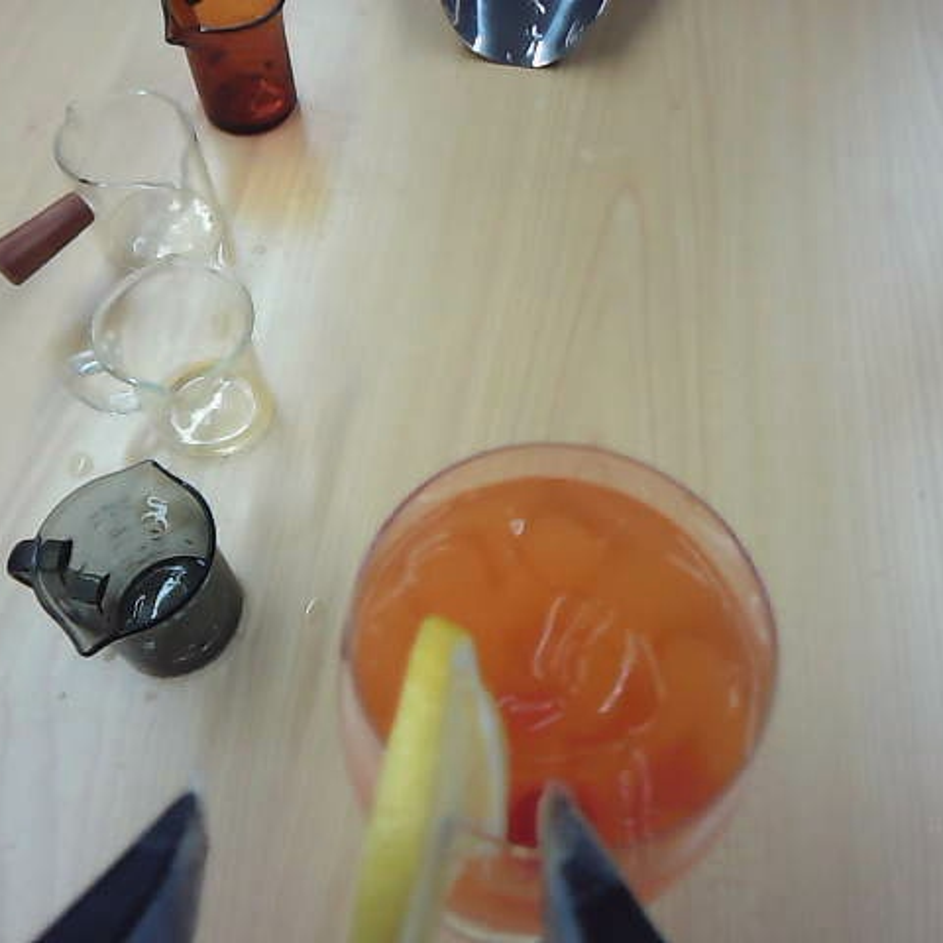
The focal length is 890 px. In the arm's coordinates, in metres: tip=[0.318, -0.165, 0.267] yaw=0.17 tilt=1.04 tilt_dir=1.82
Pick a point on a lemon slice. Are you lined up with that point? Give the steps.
Lemon slice: pixel (443, 775)
Spot straight below the gripper: (369, 831)
Error right in the image ≈ 0.006 m
Error up in the image ≈ 0.008 m
Image right, in the arm's axes = (cos(yaw), sin(yaw)) = (cos(0.17), sin(0.17)) = (0.986, 0.169)
Image up, in the arm's axes = (-sin(yaw), cos(yaw)) = (-0.169, 0.986)
Move = error right × image right + error up × image up = 0.006 × (0.986, 0.169) + 0.008 × (-0.169, 0.986) = (0.005, 0.009) m
Goal = tip + move = (0.318, -0.165) + (0.005, 0.009) = (0.323, -0.156) m
Distance to move = √(0.005² + 0.009²) = 0.010 m
Lined up (within 0.02 m)? 0.010 < 0.02, so yes
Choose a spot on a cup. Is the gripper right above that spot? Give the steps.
Cup: pixel (171, 354)
Spot straight below the gripper: (369, 831)
Error right in the image ≈ -0.149 m
Error up in the image ≈ 0.233 m
Image right, in the arm's axes = (cos(yaw), sin(yaw)) = (cos(0.17), sin(0.17)) = (0.986, 0.169)
Image up, in the arm's axes = (-sin(yaw), cos(yaw)) = (-0.169, 0.986)
Move = error right × image right + error up × image up = -0.149 × (0.986, 0.169) + 0.233 × (-0.169, 0.986) = (-0.186, 0.205) m
Goal = tip + move = (0.318, -0.165) + (-0.186, 0.205) = (0.132, 0.040) m
Distance to move = √((-0.186)² + 0.205²) = 0.277 m
Lined up (within 0.02 m)? 0.277 ≥ 0.02, so no
